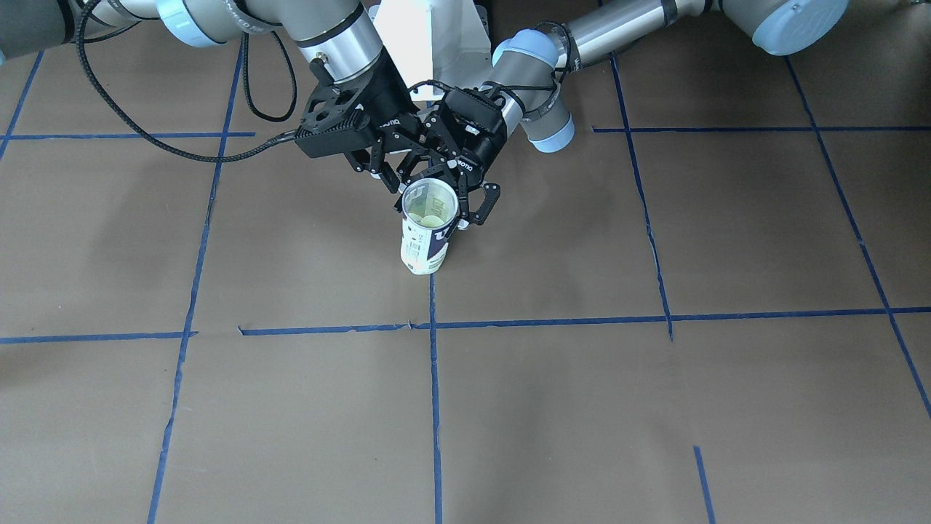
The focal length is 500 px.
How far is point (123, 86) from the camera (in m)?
1.008
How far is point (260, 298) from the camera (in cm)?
84.3
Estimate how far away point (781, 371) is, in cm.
83.0
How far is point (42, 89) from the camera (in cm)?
99.5
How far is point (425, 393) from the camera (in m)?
0.789
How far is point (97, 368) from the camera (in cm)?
78.1
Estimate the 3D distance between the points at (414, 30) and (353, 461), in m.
0.776
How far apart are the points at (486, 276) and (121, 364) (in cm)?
59.7
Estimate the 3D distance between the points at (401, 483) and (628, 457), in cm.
34.3
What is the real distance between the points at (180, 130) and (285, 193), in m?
0.257
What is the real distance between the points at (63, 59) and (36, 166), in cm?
26.0
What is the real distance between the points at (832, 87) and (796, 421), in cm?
74.7
